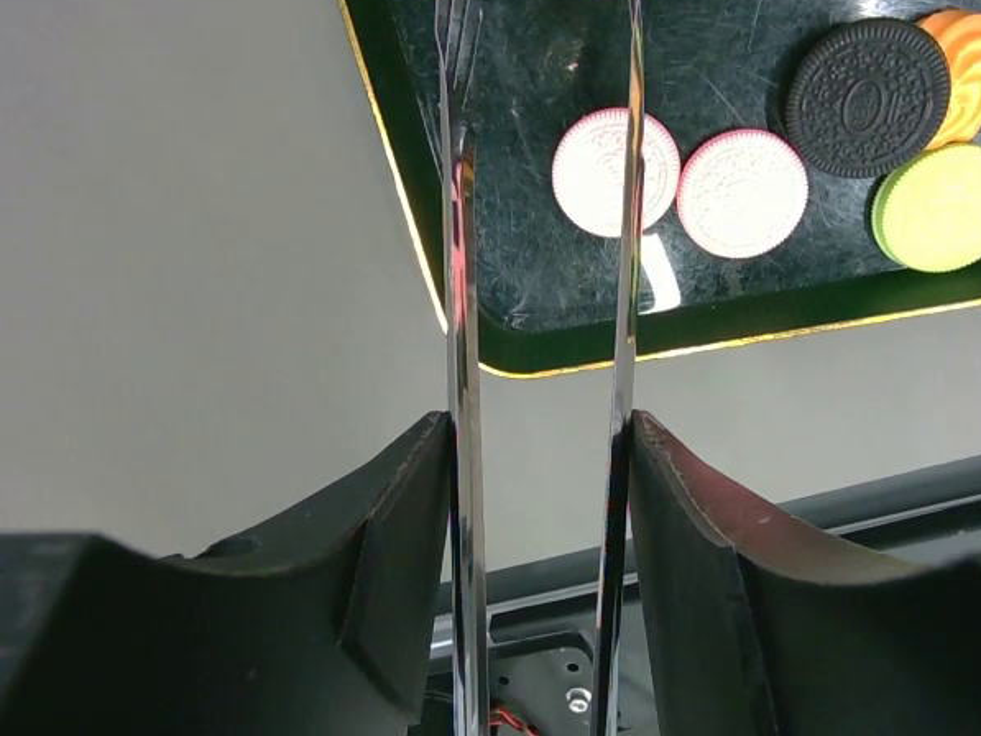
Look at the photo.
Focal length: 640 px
Q: Viewed in portrait after a clockwise quarter-turn, does the orange cookie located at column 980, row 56 lie toward the bottom or top?
A: bottom
Q: Would the tray located at column 732, row 18 be cut away before the middle if you cropped the photo bit by bit from its left side?
A: no
Q: Would a small leftward step of the gripper, as seen by the wrist camera, shrink its side-to-side gap to the orange cookie?
A: no
